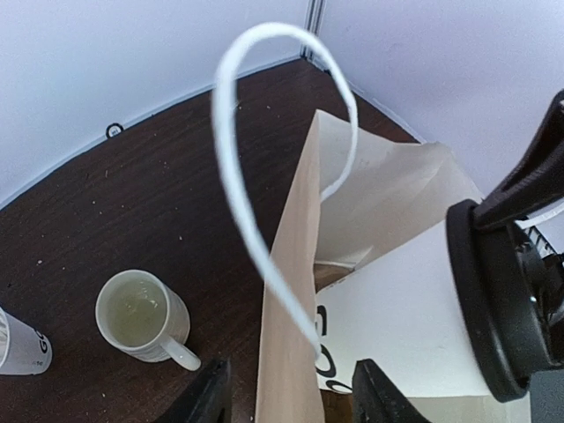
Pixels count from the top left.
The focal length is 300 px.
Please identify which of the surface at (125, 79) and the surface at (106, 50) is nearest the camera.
The surface at (106, 50)
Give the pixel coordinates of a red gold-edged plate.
No red gold-edged plate in this image
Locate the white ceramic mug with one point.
(141, 312)
